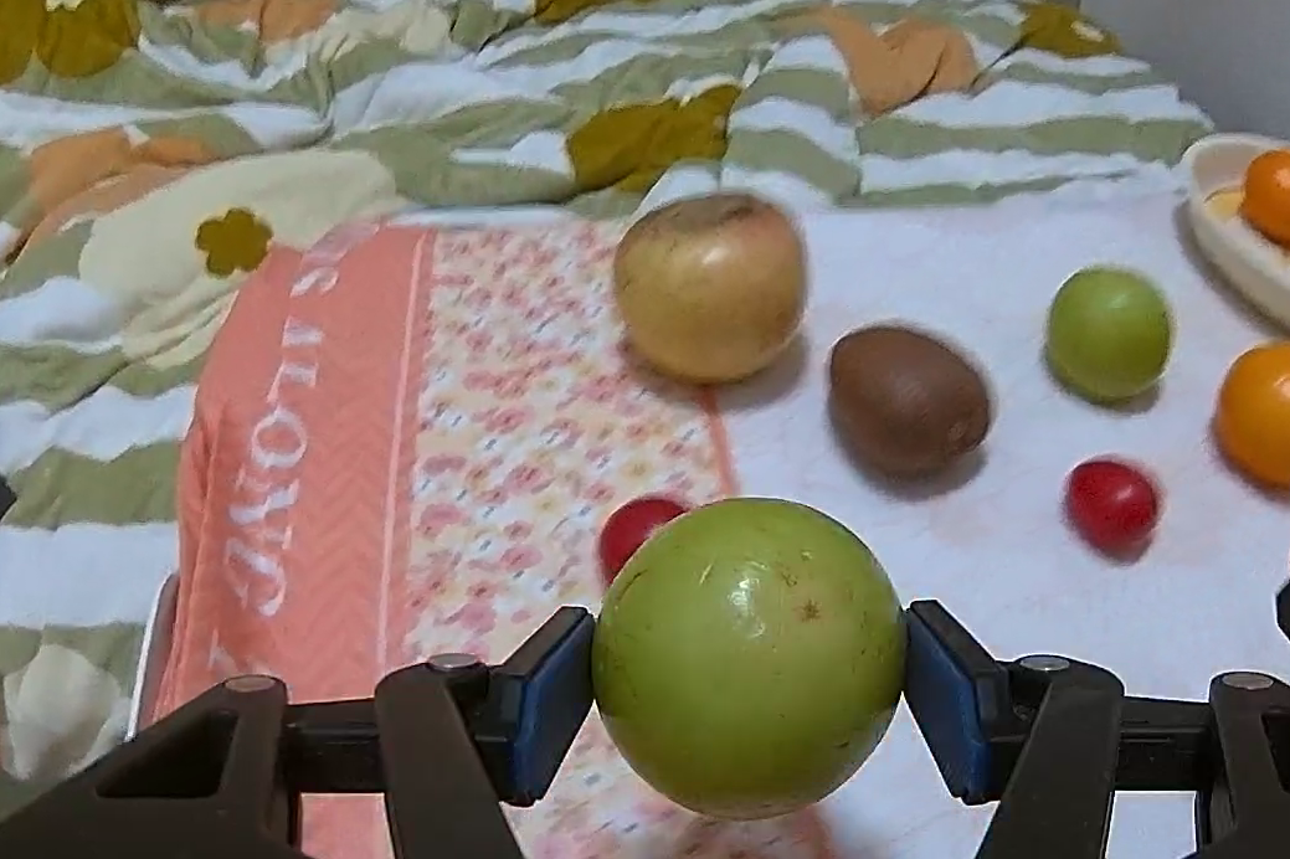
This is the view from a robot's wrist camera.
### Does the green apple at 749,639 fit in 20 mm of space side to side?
no

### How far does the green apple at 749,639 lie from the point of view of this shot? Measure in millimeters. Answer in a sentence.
In camera coordinates, the green apple at 749,639 has a depth of 124 mm.

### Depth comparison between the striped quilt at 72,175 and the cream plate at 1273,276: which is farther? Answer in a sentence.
Of the striped quilt at 72,175 and the cream plate at 1273,276, the one farther from the camera is the striped quilt.

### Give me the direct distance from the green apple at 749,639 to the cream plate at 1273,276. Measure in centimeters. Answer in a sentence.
The 3D distance between the green apple at 749,639 and the cream plate at 1273,276 comes to 36.4 cm.

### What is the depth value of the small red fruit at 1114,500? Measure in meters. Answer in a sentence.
The distance from the camera to the small red fruit at 1114,500 is 0.291 m.

